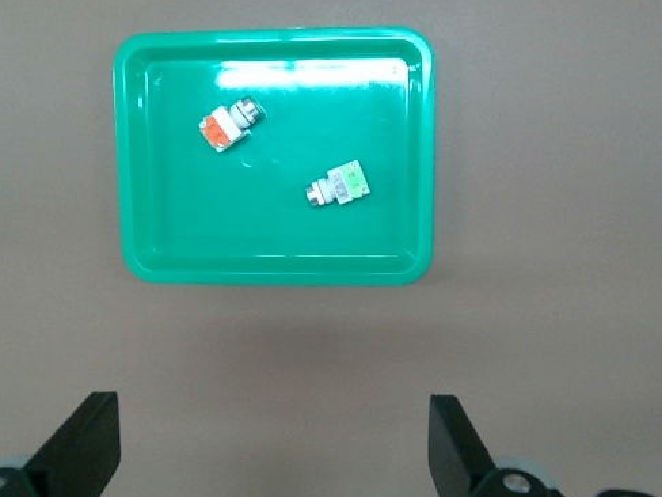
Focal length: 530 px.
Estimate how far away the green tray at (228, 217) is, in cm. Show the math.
True span ≈ 33.1 cm
Opposite edges: (118, 156), (433, 156)
Span in the image = 433 - 118 = 315 px
Distance from the camera = focal length * true span / span in the image = 530 * 33.1 / 315 = 55.7 cm
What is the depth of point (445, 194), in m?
0.566
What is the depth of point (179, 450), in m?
0.624
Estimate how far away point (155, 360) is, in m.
0.612
